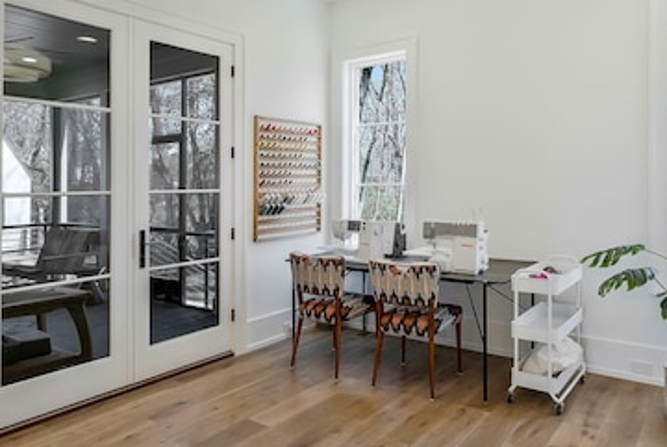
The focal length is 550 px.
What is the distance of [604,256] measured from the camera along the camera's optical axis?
130 inches

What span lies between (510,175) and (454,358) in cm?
145

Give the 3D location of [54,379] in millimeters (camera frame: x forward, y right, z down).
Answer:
(3358, -1571, 873)

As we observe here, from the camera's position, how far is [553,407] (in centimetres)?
317

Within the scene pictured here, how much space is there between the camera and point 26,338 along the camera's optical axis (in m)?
3.25

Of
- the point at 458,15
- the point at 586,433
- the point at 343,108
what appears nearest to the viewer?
the point at 586,433

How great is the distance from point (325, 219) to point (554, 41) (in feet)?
8.32

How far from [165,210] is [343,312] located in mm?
1398

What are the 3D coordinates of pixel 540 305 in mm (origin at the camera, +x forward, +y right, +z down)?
(3785, 1468, 571)

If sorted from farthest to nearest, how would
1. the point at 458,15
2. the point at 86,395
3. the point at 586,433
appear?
the point at 458,15 → the point at 86,395 → the point at 586,433

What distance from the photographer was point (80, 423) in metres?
3.26

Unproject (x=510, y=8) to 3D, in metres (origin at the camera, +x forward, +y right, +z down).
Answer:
(3.91, 1.34, -1.63)

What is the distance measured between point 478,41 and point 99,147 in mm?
2801

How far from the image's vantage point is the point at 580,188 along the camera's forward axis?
12.0 feet

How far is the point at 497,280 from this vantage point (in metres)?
3.35

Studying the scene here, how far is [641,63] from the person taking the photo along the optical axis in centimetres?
336

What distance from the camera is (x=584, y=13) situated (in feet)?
11.7

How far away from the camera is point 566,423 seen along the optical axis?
2982mm

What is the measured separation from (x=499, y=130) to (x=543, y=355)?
168 cm

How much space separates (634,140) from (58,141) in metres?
3.56

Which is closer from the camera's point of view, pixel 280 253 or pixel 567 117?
pixel 567 117

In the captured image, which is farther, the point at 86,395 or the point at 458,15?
the point at 458,15

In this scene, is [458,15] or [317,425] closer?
[317,425]
